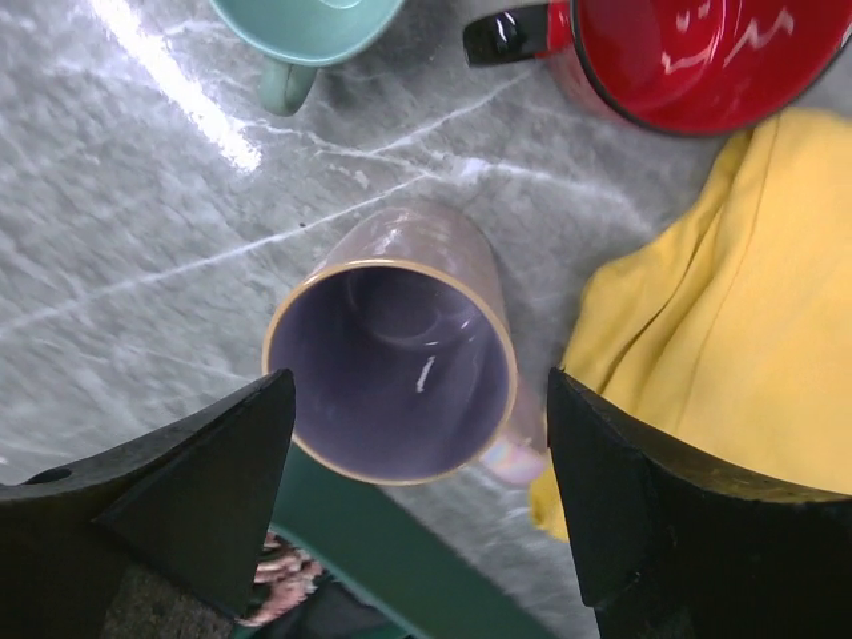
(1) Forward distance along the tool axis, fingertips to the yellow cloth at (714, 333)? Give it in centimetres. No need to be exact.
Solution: 7
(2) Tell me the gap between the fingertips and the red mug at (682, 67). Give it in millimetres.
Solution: 194
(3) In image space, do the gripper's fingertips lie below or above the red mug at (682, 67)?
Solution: below
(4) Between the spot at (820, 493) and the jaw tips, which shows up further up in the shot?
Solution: the jaw tips
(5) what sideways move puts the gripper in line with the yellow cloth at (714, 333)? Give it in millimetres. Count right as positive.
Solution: 138
